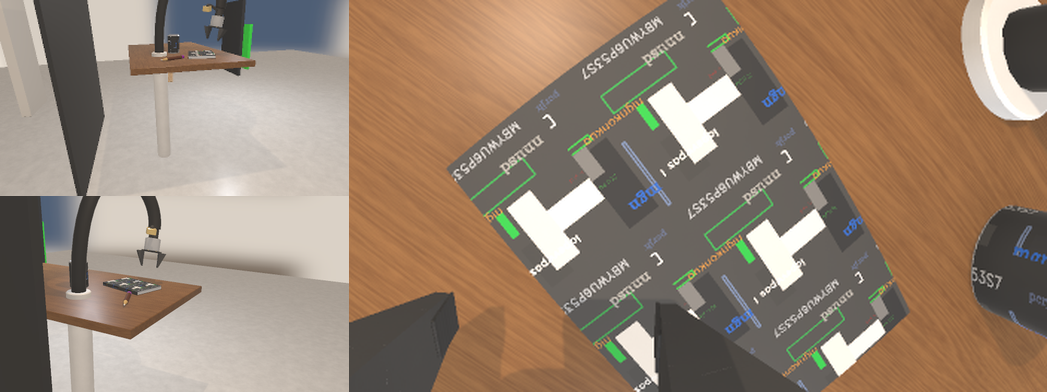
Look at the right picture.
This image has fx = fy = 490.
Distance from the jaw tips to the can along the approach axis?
5.6 cm

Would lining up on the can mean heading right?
Yes

